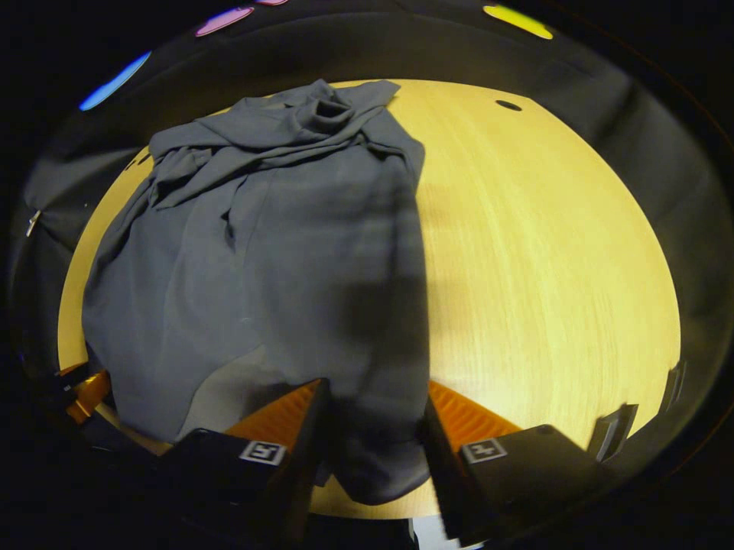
### What's nearer the camera in this picture, the point at (x=298, y=322) or the point at (x=505, y=124)? Answer in a sentence.
It's the point at (x=298, y=322).

### distance from camera to the table at pixel (x=548, y=252)? A rough figure will do. Answer in a sentence.
That's 161 mm.

### the camera and the garment at pixel (x=288, y=244) less than 300 mm apart?
yes

### depth of the point at (x=345, y=412)
A rough figure will do. Answer in a sentence.
It's about 123 mm away.

### Find the distance between the point at (x=459, y=376) and the camera. A rough figure will do. Answer in a sentence.
I'd say 132 mm.

